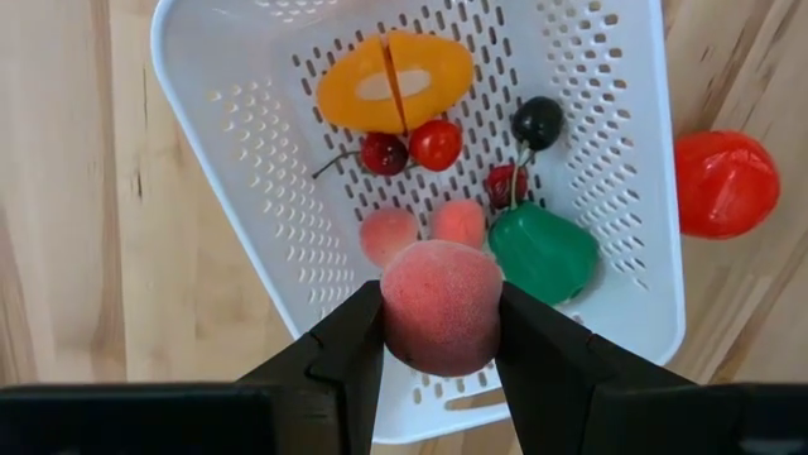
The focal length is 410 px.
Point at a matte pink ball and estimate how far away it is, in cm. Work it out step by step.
Pixel: (442, 279)
Edges: (441, 240), (441, 376)
Size in the image = 376 − 240 = 136 px
Actual size ≈ 3.1 cm
Distance = focal length × actual size ÷ size in the image = 410 × 3.1 ÷ 136 = 9.3 cm
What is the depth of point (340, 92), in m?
0.181
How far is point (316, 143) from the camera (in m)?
0.212
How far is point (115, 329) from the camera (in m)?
0.255
